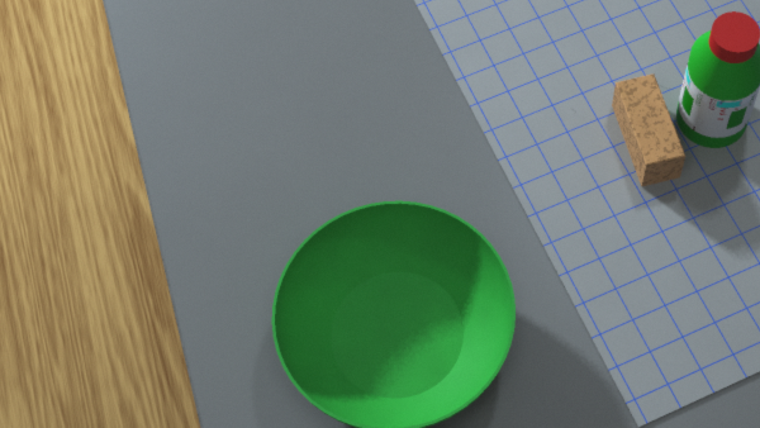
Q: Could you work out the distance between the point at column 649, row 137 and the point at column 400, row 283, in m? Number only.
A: 0.187
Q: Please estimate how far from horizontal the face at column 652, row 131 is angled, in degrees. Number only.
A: 0
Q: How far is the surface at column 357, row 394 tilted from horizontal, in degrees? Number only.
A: 35
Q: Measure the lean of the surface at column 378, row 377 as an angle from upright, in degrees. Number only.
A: 90
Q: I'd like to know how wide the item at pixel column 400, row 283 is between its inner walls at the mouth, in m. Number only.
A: 0.144
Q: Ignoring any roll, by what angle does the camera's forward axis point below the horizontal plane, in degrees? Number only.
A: 64
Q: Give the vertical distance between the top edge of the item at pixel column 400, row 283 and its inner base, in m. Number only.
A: 0.039
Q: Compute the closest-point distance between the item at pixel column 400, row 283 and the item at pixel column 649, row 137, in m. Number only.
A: 0.117
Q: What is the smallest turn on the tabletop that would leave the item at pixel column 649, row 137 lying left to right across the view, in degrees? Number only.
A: 77
